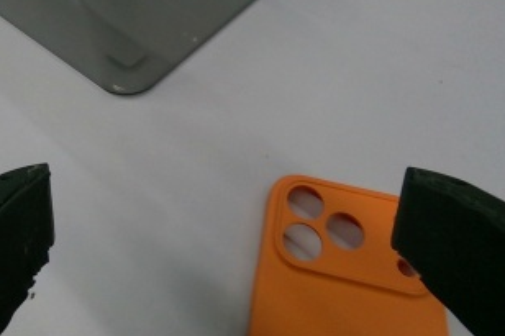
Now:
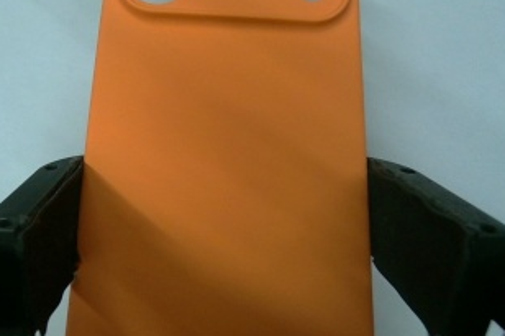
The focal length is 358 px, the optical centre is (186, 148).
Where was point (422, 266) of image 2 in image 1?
on the gripper
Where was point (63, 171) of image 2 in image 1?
on the gripper
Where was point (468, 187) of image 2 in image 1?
out of view
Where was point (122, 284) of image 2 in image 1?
out of view
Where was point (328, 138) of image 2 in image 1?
out of view
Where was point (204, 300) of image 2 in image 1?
out of view
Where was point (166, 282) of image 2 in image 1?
out of view
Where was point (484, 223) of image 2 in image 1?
on the gripper
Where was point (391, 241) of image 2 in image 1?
on the gripper
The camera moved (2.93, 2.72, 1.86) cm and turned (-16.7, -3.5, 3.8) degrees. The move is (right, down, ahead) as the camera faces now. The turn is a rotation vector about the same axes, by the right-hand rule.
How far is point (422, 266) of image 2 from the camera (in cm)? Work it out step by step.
Same point in image 1: it moves with the camera, so can't triangulate
Depth ≈ 6.6 cm
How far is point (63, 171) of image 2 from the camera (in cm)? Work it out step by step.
Same point in image 1: it moves with the camera, so can't triangulate
Depth ≈ 7.8 cm
